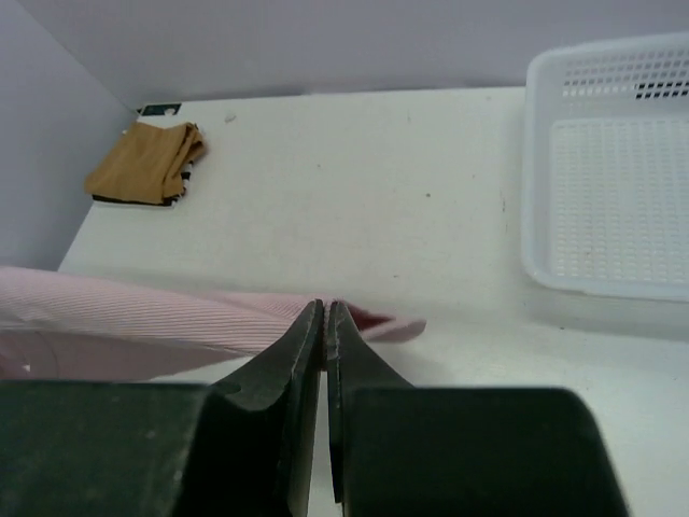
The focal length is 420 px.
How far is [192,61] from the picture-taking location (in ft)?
2.745

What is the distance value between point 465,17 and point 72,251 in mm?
837

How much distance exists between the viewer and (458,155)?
0.661 m

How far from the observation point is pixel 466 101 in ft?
2.303

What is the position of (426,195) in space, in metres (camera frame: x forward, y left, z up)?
(0.648, -0.126, 0.107)

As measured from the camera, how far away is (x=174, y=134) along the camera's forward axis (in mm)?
815

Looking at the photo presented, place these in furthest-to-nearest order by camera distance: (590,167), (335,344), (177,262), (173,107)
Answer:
(173,107), (177,262), (590,167), (335,344)

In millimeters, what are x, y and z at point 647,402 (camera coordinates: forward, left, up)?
(453, -329, -149)

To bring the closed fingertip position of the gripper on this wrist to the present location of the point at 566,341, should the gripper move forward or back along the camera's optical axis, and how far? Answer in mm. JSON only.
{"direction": "forward", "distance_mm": 353}

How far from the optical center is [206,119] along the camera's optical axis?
896mm

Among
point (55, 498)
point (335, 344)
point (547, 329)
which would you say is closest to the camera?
point (55, 498)

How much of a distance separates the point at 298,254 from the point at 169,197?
1.025 feet

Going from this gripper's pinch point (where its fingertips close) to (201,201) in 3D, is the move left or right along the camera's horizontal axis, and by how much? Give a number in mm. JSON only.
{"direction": "left", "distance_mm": 263}

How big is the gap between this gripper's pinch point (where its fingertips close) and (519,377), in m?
0.431

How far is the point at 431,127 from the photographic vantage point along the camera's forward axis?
702 millimetres

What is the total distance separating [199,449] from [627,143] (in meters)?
0.709

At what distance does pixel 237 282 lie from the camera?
688mm

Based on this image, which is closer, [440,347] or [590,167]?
[440,347]

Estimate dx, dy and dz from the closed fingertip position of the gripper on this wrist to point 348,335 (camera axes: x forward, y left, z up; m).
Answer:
(-0.041, -0.007, -0.001)

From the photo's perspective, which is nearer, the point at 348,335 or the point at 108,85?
the point at 348,335

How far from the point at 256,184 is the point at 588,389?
0.600 meters

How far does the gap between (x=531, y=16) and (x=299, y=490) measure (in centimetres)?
70.8

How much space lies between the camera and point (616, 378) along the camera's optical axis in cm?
47.1

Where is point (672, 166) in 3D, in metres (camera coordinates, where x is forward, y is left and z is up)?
(0.552, -0.433, 0.130)

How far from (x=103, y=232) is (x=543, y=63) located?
83.0cm

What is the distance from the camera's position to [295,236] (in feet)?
2.267
